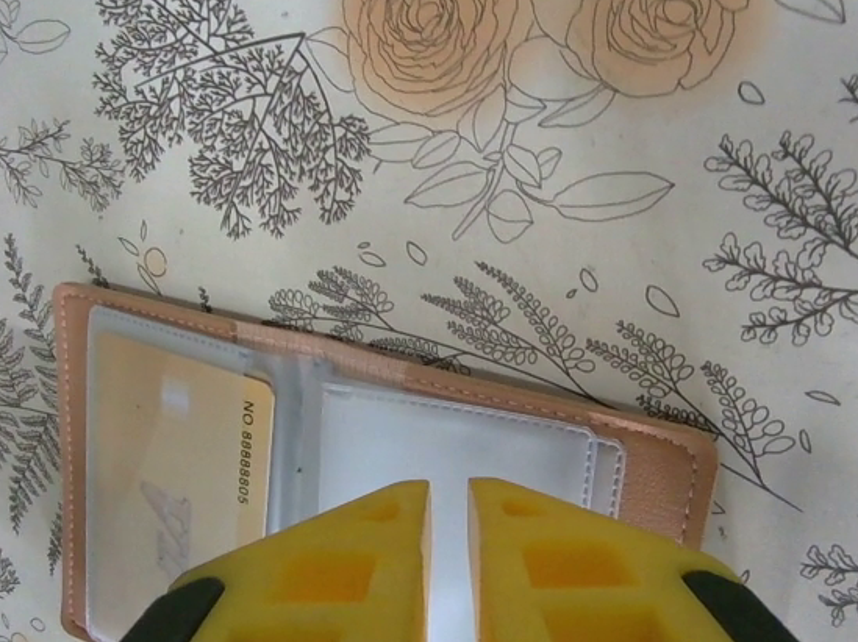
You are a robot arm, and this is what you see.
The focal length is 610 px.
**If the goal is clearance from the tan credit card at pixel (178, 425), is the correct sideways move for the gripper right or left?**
Right.

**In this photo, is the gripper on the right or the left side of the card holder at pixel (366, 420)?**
Right.

